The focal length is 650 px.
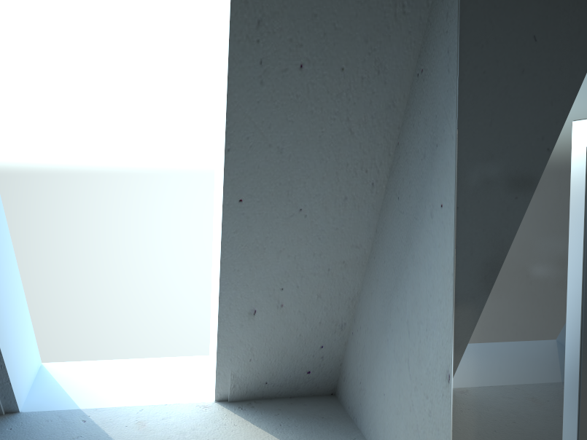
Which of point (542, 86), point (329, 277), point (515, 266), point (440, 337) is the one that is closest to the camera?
point (542, 86)

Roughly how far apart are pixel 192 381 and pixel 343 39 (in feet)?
4.90

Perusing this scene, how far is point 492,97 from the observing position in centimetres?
116

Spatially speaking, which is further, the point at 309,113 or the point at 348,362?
the point at 348,362

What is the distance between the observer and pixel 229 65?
145 cm

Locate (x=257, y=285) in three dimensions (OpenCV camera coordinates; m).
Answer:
(-0.11, 0.20, 1.93)

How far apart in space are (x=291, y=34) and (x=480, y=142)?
1.61 ft

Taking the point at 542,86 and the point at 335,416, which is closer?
the point at 542,86

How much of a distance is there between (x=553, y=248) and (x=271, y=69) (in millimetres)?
769

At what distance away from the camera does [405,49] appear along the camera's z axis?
149cm

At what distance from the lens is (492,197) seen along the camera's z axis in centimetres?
116

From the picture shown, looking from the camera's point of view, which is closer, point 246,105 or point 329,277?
point 246,105

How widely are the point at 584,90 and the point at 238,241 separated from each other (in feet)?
3.57

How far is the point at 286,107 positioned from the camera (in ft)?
5.07

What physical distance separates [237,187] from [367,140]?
35 centimetres

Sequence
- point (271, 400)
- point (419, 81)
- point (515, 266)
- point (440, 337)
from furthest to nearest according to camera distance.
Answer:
point (271, 400)
point (419, 81)
point (440, 337)
point (515, 266)

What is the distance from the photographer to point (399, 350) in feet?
5.46

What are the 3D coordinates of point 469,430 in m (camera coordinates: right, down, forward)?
(0.34, 0.41, 1.26)

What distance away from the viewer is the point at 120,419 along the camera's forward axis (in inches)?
83.5

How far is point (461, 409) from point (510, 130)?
1.86ft

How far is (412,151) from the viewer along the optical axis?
5.10 feet

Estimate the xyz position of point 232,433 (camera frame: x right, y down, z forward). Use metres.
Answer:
(-0.19, 0.67, 2.01)

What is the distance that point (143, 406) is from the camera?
2238 millimetres
